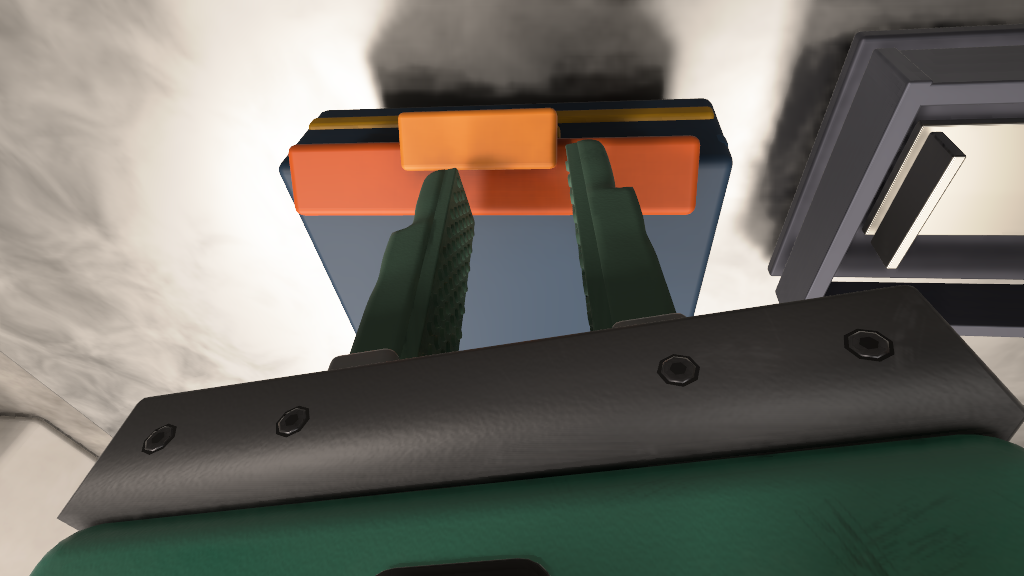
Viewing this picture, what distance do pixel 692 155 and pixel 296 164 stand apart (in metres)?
0.133

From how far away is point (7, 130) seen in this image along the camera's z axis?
0.286m

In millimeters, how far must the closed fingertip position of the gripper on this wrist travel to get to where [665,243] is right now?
77

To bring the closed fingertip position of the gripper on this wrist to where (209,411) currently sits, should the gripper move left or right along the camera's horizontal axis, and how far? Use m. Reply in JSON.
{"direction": "left", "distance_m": 0.045}

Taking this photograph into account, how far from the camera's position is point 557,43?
0.220 meters

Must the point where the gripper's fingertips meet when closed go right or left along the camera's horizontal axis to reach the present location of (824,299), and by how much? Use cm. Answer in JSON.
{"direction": "right", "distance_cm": 3.7}

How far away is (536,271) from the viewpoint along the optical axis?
216 millimetres

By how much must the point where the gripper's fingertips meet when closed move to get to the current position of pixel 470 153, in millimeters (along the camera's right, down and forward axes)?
(-15, -11, 7)

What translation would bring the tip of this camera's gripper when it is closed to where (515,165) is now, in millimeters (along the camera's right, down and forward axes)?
(-1, -7, 6)

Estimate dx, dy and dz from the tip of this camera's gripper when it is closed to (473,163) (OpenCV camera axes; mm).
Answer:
(-14, -8, 8)

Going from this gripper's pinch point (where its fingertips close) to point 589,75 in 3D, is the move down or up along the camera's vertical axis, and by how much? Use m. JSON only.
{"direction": "up", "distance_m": 0.066}

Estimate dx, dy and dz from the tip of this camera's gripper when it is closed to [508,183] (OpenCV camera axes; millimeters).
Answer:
(-3, -4, 18)

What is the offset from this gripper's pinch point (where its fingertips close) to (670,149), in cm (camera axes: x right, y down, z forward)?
(4.8, -1.3, 0.8)

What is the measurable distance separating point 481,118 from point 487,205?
0.029 metres

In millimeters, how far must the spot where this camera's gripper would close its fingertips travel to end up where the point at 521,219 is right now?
48

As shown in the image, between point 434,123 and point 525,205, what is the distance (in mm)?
39

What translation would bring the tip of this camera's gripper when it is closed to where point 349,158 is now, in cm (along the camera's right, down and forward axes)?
(-5.8, -1.4, 2.3)

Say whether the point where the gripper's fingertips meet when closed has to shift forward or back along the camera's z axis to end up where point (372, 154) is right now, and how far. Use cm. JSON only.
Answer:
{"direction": "forward", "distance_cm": 2.1}

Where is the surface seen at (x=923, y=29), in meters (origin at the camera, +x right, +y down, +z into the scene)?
(0.160, -0.101, 0.195)

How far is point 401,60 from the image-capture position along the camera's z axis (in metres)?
0.233
